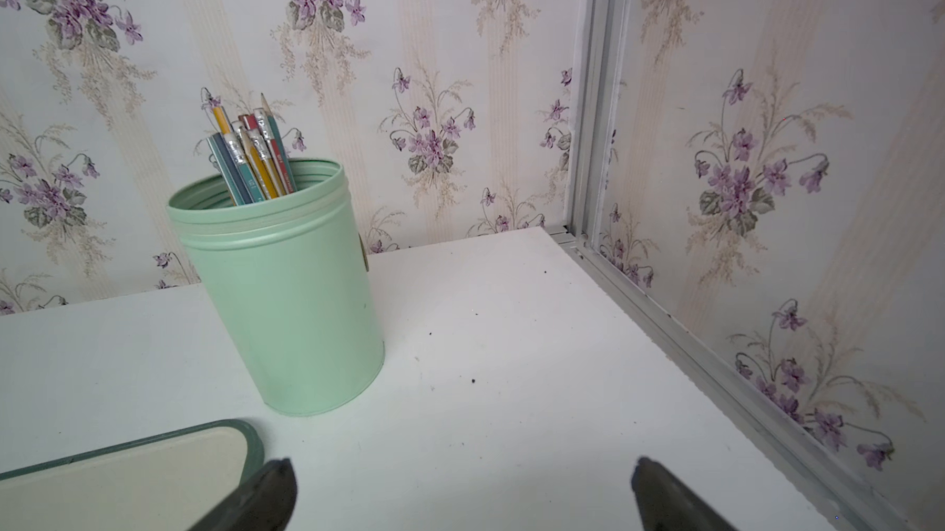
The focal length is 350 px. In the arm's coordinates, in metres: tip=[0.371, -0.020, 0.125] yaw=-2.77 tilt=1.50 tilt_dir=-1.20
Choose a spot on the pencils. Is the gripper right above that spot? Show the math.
Pencils: at (253, 155)
Going straight down, the gripper lands: below the image
Gap right in the image ≈ -0.128 m
Gap up in the image ≈ 0.181 m
Image right, in the arm's axes = (cos(yaw), sin(yaw)) = (cos(-2.77), sin(-2.77)) = (-0.932, -0.363)
Image up, in the arm's axes = (-sin(yaw), cos(yaw)) = (0.363, -0.932)
Move = gap right × image right + gap up × image up = -0.128 × (-0.932, -0.363) + 0.181 × (0.363, -0.932) = (0.185, -0.122) m
Goal = tip + move = (0.371, -0.020) + (0.185, -0.122) = (0.556, -0.142) m
Length of the move = √(0.185² + (-0.122)²) = 0.222 m
Lined up (within 0.02 m)? 0.222 ≥ 0.02, so no
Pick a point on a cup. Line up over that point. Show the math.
Cup: at (280, 292)
Going straight down, the gripper lands: below the image
Gap right in the image ≈ -0.111 m
Gap up in the image ≈ 0.131 m
Image right, in the arm's axes = (cos(yaw), sin(yaw)) = (cos(-2.77), sin(-2.77)) = (-0.932, -0.363)
Image up, in the arm's axes = (-sin(yaw), cos(yaw)) = (0.363, -0.932)
Move = gap right × image right + gap up × image up = -0.111 × (-0.932, -0.363) + 0.131 × (0.363, -0.932) = (0.151, -0.082) m
Goal = tip + move = (0.371, -0.020) + (0.151, -0.082) = (0.522, -0.102) m
Length of the move = √(0.151² + (-0.082)²) = 0.172 m
Already lined up (within 0.02 m)? 0.172 ≥ 0.02, so no
